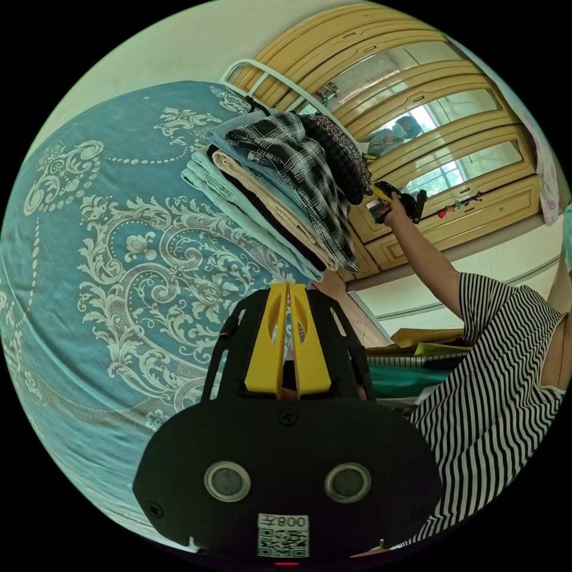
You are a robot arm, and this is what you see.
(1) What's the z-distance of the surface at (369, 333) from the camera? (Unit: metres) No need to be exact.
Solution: around 2.2 metres
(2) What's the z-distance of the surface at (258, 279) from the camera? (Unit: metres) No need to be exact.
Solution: around 0.4 metres
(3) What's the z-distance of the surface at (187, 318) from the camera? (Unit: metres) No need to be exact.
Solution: around 0.3 metres
